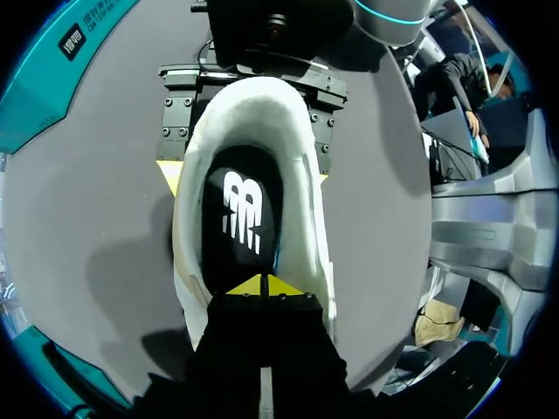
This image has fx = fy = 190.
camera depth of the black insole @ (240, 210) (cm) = 13.2
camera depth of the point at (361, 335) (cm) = 21.2
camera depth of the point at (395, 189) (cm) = 22.3
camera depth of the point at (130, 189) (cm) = 14.3
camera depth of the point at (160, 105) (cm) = 14.9
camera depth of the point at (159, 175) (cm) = 15.2
